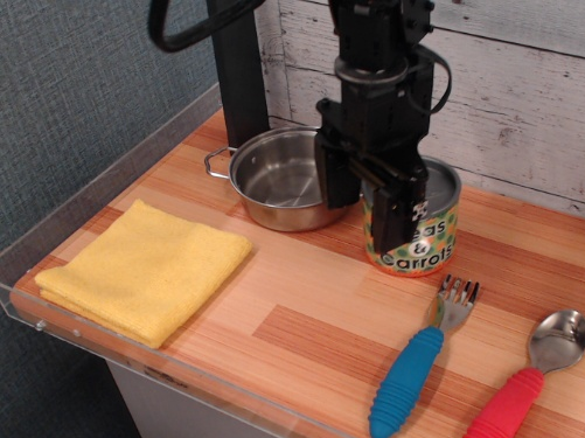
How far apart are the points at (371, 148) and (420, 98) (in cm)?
4.0
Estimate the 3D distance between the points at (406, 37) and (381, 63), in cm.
1.8
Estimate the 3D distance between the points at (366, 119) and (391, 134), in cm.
2.2
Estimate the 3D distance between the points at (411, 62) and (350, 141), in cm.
5.6
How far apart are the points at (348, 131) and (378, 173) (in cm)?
3.0
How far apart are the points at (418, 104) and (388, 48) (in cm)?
4.7
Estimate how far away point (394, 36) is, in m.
0.37
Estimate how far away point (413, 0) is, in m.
0.36
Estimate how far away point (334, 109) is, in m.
0.43
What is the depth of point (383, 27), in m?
0.36
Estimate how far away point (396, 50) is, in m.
0.38
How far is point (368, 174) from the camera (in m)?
0.42
